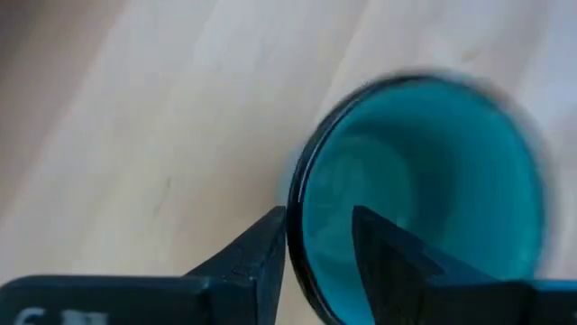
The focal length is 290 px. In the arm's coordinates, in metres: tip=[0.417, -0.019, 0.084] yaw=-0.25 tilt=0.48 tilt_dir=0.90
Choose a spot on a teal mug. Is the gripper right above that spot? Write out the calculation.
Teal mug: at (417, 153)
Going straight down, the gripper lands at: (279, 205)
Offset right in the image ≈ 0.069 m
Offset up in the image ≈ 0.030 m
Image right, in the arm's axes = (cos(yaw), sin(yaw)) = (cos(-0.25), sin(-0.25)) = (0.969, -0.247)
Image up, in the arm's axes = (-sin(yaw), cos(yaw)) = (0.247, 0.969)
Move = offset right · image right + offset up · image up = 0.069 · (0.969, -0.247) + 0.030 · (0.247, 0.969) = (0.074, 0.012) m
New position = tip + move = (0.417, -0.019) + (0.074, 0.012) = (0.491, -0.007) m
Distance to move = √(0.074² + 0.012²) = 0.075 m
Lined up (within 0.02 m)? 0.075 ≥ 0.02, so no
